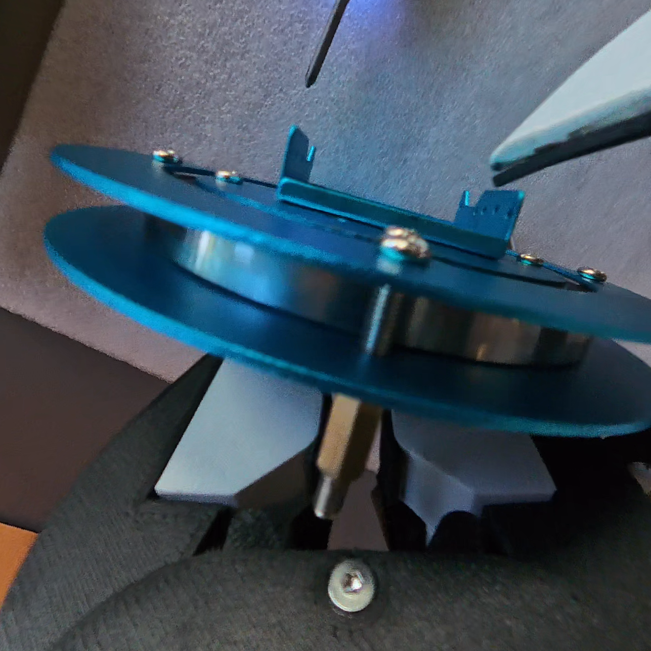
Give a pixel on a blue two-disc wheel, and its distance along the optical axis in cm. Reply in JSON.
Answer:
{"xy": [352, 351], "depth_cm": 5.2}

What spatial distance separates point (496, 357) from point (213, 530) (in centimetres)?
4.9

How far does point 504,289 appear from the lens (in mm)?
50

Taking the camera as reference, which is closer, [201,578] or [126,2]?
[201,578]

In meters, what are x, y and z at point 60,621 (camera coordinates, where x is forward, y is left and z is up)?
(0.057, 0.032, -0.036)

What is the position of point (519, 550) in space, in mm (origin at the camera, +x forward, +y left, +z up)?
(57, -27, -31)

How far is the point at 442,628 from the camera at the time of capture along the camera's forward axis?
0.156 ft

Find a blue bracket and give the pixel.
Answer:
(391,217)

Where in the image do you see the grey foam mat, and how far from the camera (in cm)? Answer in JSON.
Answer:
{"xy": [194, 26], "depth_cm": 12.4}

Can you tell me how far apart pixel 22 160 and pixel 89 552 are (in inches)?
5.21

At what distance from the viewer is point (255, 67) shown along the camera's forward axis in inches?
5.04

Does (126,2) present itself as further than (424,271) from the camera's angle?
Yes

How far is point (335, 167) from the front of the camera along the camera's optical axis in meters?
0.141

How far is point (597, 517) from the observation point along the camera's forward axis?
5.9 cm

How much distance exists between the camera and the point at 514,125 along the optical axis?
5.28 inches

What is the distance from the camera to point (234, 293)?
5.9 cm

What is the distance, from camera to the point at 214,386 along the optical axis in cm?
8.7

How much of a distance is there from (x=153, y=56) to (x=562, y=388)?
14.6 cm

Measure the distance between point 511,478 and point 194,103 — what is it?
13.9cm
